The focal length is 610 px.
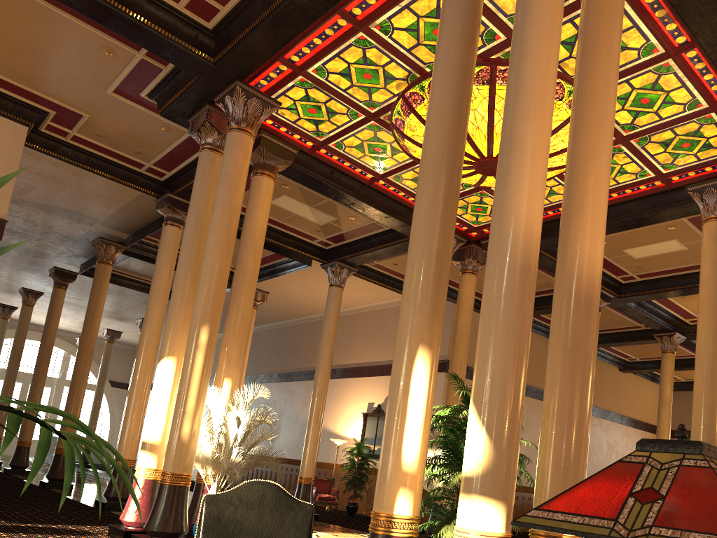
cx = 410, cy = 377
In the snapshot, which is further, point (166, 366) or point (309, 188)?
point (309, 188)

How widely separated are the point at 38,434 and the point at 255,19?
2878cm

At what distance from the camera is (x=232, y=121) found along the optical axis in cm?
793

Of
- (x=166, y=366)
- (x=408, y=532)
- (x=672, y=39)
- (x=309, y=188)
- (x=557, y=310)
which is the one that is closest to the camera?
(x=408, y=532)

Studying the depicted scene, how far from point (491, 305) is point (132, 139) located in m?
8.85

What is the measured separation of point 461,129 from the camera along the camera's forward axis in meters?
4.84

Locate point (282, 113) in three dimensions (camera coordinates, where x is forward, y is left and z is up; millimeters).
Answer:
(8920, 1870, 3862)

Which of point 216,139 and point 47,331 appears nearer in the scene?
point 216,139

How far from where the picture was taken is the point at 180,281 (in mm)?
8209

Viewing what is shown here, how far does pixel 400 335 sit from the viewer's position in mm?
4591

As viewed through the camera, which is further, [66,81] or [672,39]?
[66,81]

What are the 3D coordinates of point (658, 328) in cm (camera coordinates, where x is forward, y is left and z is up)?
(1645, -679, 131)

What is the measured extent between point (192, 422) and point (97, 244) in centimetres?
943

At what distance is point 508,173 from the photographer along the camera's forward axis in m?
4.12

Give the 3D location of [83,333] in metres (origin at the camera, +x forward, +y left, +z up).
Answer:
(14.28, 7.59, 1.04)

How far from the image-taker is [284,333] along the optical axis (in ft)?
73.8

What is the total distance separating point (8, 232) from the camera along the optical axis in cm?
1624

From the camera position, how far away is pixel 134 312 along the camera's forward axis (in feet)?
79.1

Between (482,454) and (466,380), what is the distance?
1285 cm

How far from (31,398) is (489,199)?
45.7 ft

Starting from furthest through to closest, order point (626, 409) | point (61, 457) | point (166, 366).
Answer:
point (626, 409) > point (61, 457) > point (166, 366)

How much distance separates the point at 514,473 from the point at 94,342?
13.3m

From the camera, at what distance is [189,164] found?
35.6 ft
